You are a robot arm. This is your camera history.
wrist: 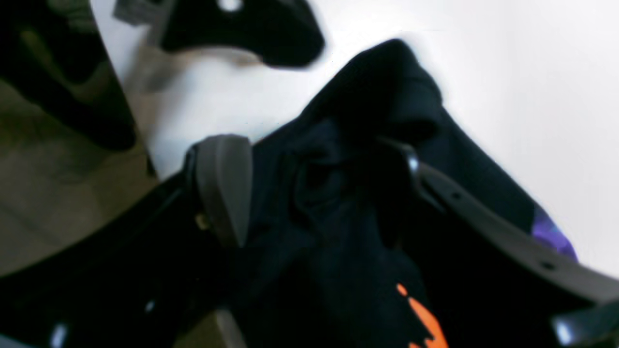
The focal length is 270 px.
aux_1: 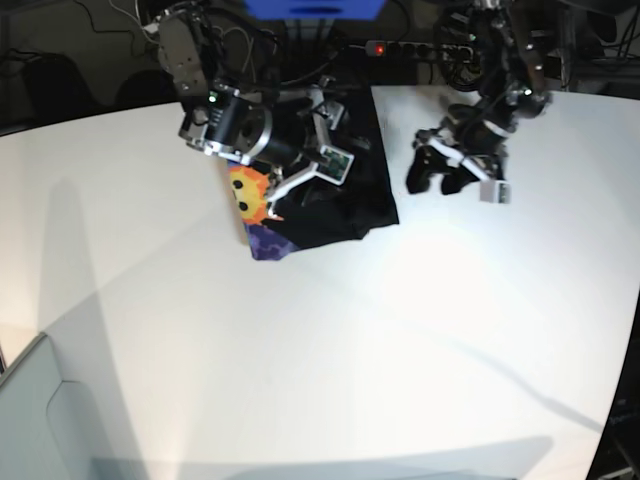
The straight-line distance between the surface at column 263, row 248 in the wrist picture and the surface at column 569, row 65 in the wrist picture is 30.7 centimetres.
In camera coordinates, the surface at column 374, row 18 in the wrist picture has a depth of 23.4 centimetres.
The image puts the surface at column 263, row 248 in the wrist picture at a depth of 16.4 centimetres.
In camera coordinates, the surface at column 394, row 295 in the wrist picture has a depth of 14.5 centimetres.
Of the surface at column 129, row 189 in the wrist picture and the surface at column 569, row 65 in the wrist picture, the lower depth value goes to the surface at column 569, row 65 in the wrist picture.
